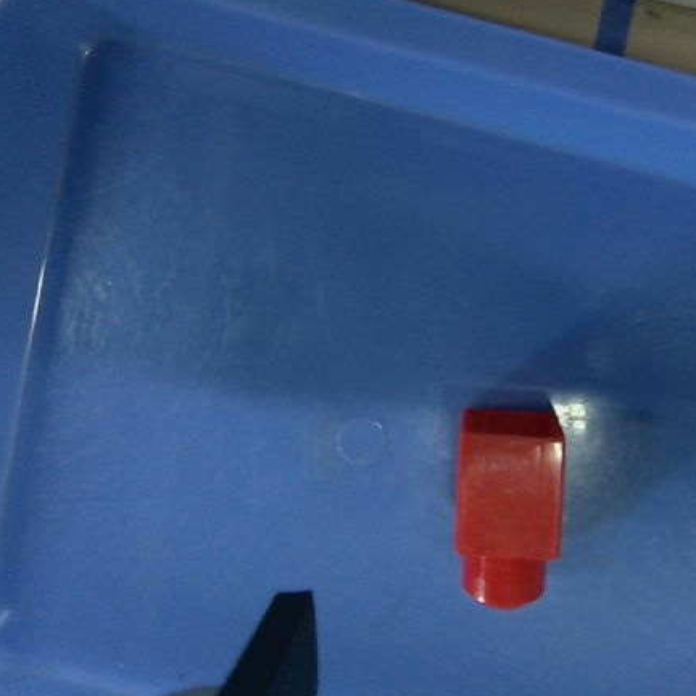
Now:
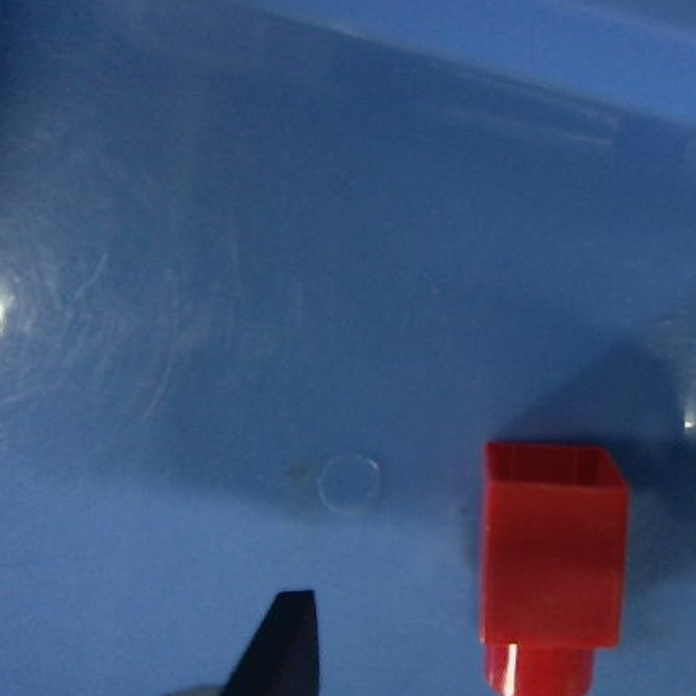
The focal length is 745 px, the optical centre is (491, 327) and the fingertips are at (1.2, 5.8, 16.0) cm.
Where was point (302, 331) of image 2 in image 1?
[323, 322]
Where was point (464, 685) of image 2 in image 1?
[450, 599]
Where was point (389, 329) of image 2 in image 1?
[390, 321]
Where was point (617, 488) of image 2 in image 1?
[562, 440]
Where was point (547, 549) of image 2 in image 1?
[506, 484]
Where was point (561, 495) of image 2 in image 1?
[518, 444]
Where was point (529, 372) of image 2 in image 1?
[500, 353]
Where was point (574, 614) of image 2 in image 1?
[526, 533]
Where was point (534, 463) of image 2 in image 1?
[501, 424]
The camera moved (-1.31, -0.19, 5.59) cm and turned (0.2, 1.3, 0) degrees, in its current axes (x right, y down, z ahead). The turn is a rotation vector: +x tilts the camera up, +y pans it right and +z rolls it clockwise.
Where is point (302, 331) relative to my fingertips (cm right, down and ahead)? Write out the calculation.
In image 1: (323, 322)
Lens distortion: small
Corrected for the turn = (323, 322) rotated by (-0.2, -1.3, 0) degrees = (305, 325)
Parallax in y = 325 − 331 = -6 px, too small to triangulate
Estimated depth ≈ 18.8 cm
Right of the camera = (x − centre x) × depth / focal length = (302 − 491) × 18.8 / 745 = -4.8 cm
Down from the camera = (y − centre y) × depth / focal length = (331 − 327) × 18.8 / 745 = 0.1 cm
Offset = (right, down, depth) − fingertips = (-4.8, 0.1, 18.8) − (1.2, 5.8, 16.0) = (-6.0, -5.7, 2.8) cm
Between the fingers? no
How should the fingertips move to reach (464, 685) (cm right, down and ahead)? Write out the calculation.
In image 1: (450, 599)
Lens distortion: small
Corrected for the turn = (450, 599) rotated by (-0.2, -1.3, 0) degrees = (433, 602)
Parallax in y = 602 − 685 = -83 px
Pixels from centre = 602 − 327 = 275 px
Depth = (focal length × move down − pixels from centre × move ahead) / parallax = (745 × (-0.19) − 275 × 5.59) / (-83) = (-141.55 − 1537.25) / (-83) = -1678.8 / (-83) = 20.2 cm
Right of the camera = (x − centre x) × depth / focal length = (464 − 491) × 20.2 / 745 = -0.7 cm
Down from the camera = (y − centre y) × depth / focal length = (685 − 327) × 20.2 / 745 = 9.7 cm
Offset = (right, down, depth) − fingertips = (-0.7, 9.7, 20.2) − (1.2, 5.8, 16.0) = (-1.9, 3.9, 4.2) cm
Between the fingers? no
